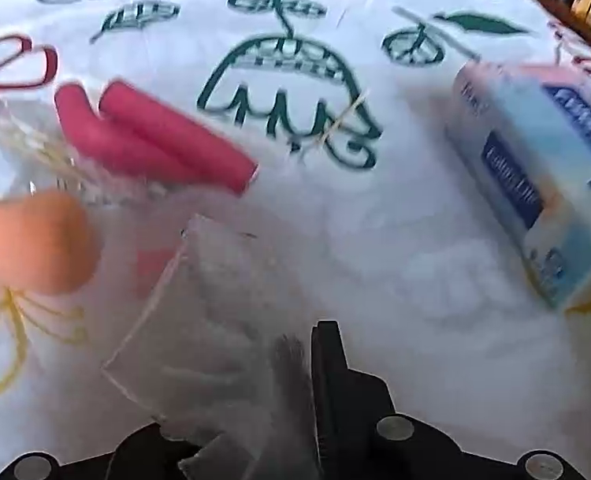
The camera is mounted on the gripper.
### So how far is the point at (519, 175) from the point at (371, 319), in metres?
approximately 0.094 m

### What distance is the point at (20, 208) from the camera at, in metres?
approximately 0.149 m

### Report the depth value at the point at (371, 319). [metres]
approximately 0.183 m

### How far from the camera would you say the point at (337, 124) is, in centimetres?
approximately 24.8 cm

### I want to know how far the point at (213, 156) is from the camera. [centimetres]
approximately 18.3 cm

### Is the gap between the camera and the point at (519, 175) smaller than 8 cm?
no

